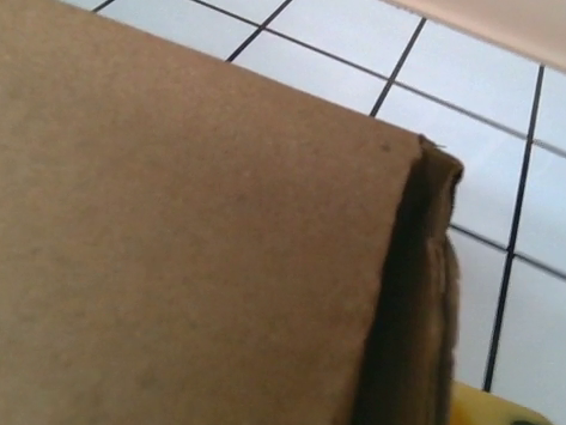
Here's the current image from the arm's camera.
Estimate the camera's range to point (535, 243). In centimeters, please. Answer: Approximately 25.4 cm.
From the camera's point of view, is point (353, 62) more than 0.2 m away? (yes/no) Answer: yes
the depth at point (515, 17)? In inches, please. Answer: Somewhere near 14.8 in.
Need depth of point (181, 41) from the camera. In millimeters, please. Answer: The depth is 312 mm.
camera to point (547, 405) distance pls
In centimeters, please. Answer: Approximately 20.1 cm.
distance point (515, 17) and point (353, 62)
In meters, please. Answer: Estimated: 0.160 m.
